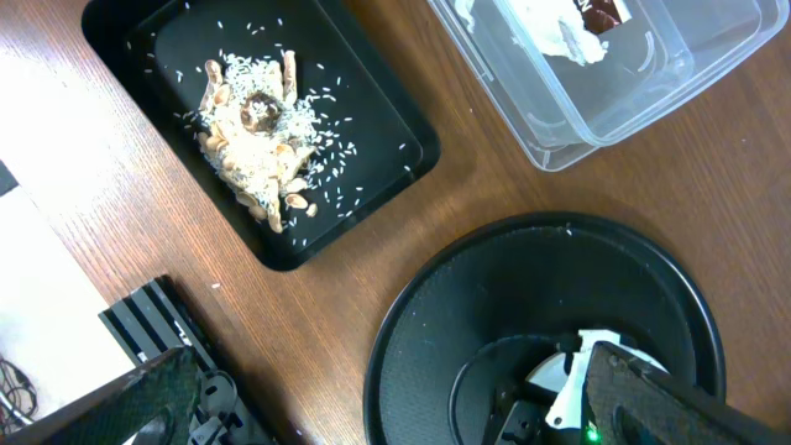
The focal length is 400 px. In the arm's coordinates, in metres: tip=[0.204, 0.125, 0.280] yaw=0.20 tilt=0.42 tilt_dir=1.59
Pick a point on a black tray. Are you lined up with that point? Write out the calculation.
Black tray: pixel (132, 29)
Where the gripper would land: (370, 246)
Gap right in the picture: about -0.214 m
Gap up in the picture: about 0.195 m
Picture right, in the arm's axes = (cos(yaw), sin(yaw)) = (cos(0.20), sin(0.20)) = (0.980, 0.199)
Picture up, in the arm's axes = (-sin(yaw), cos(yaw)) = (-0.199, 0.980)
Move = gap right * picture right + gap up * picture up = -0.214 * (0.980, 0.199) + 0.195 * (-0.199, 0.980) = (-0.249, 0.149) m
Target = tip + move = (0.204, 0.125) + (-0.249, 0.149) = (-0.045, 0.274) m
Length of the move = sqrt((-0.249)^2 + 0.149^2) = 0.290 m
Lined up (within 0.02 m)? 0.290 >= 0.02, so no
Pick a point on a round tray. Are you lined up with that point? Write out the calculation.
Round tray: pixel (550, 272)
Where the gripper would land: (370, 246)
Gap right in the picture: about 0.181 m
Gap up in the picture: about -0.025 m
Picture right, in the arm's axes = (cos(yaw), sin(yaw)) = (cos(0.20), sin(0.20)) = (0.980, 0.199)
Picture up, in the arm's axes = (-sin(yaw), cos(yaw)) = (-0.199, 0.980)
Move = gap right * picture right + gap up * picture up = 0.181 * (0.980, 0.199) + (-0.025) * (-0.199, 0.980) = (0.182, 0.012) m
Target = tip + move = (0.204, 0.125) + (0.182, 0.012) = (0.386, 0.137) m
Length of the move = sqrt(0.182^2 + 0.012^2) = 0.182 m
Lined up (within 0.02 m)? 0.182 >= 0.02, so no
